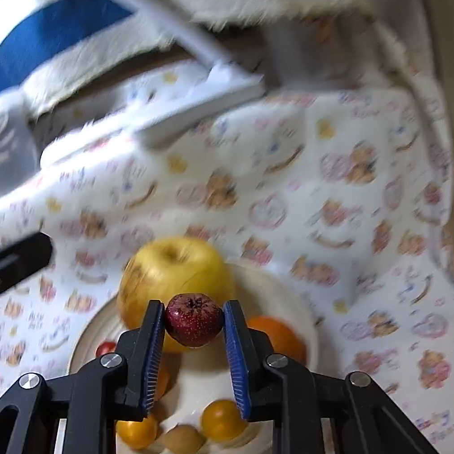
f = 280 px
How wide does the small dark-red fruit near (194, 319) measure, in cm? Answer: 2.5 centimeters
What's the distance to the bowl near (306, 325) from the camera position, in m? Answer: That's 0.173 meters.
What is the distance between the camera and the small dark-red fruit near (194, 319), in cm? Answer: Looks like 11.1 centimeters.
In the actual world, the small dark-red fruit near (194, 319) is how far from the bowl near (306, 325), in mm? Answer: 103 millimeters or so.
